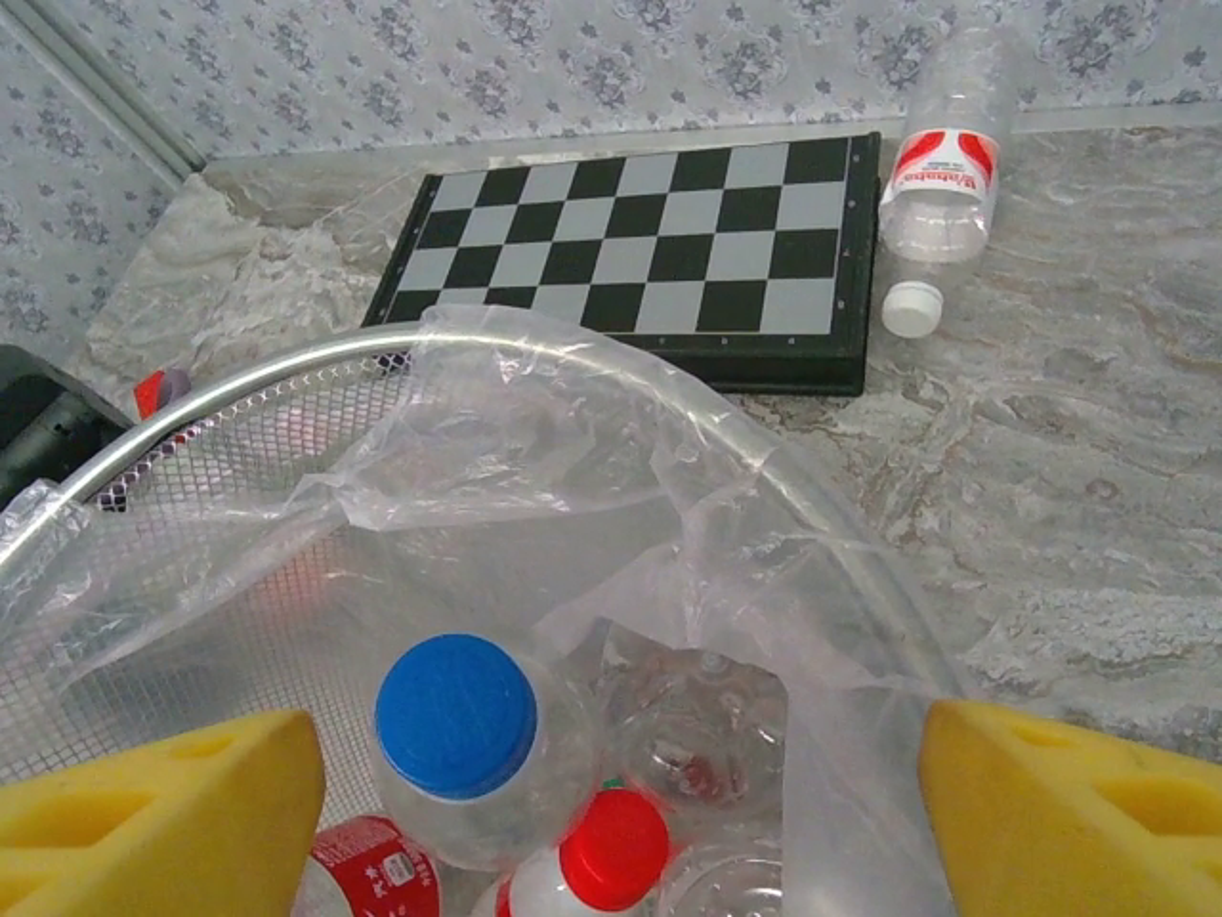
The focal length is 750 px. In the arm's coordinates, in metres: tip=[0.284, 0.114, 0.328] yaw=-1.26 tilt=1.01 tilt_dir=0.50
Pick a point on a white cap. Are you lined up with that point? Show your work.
White cap: at (915, 308)
Spot straight below the gripper: (819, 859)
Error right in the image ≈ 0.099 m
Error up in the image ≈ 0.268 m
Image right, in the arm's axes = (cos(yaw), sin(yaw)) = (cos(-1.26), sin(-1.26)) = (0.306, -0.952)
Image up, in the arm's axes = (-sin(yaw), cos(yaw)) = (0.952, 0.306)
Move = error right * image right + error up * image up = 0.099 * (0.306, -0.952) + 0.268 * (0.952, 0.306) = (0.285, -0.012) m
Target = tip + move = (0.284, 0.114) + (0.285, -0.012) = (0.569, 0.102) m
Length of the move = sqrt(0.285^2 + (-0.012)^2) = 0.285 m
Lined up (within 0.02 m)? 0.285 >= 0.02, so no
